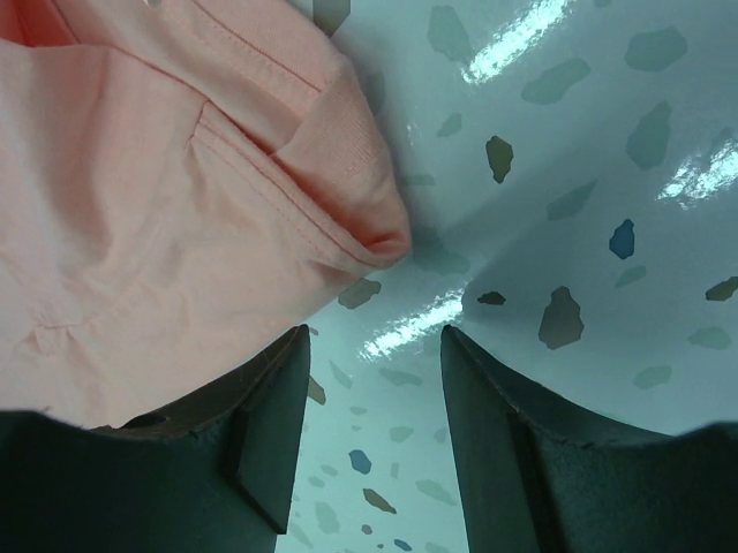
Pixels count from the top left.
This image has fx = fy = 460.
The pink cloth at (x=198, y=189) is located 0.086 m from the end effector's fingertips.
